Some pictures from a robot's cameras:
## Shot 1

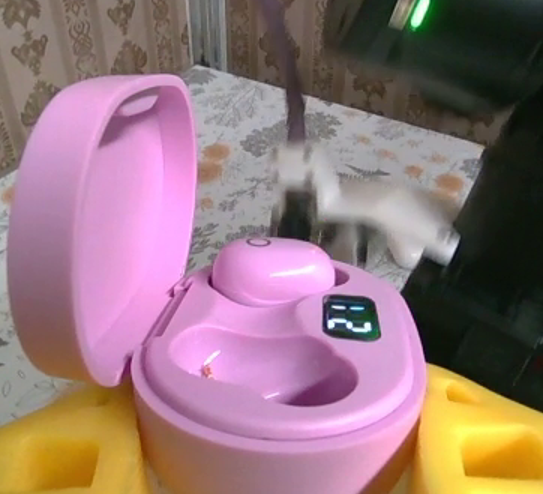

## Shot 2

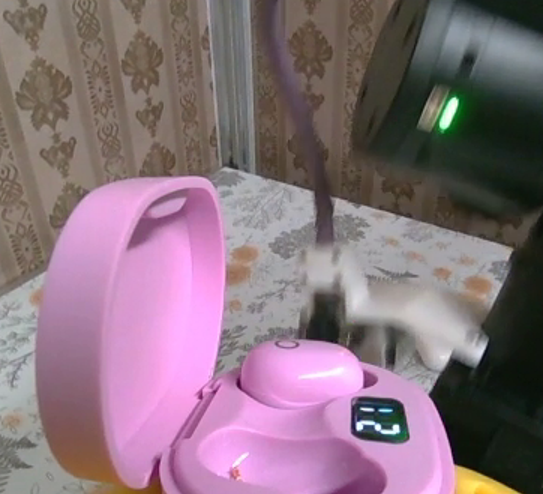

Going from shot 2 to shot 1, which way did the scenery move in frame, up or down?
up
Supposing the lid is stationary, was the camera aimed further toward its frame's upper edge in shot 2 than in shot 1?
yes
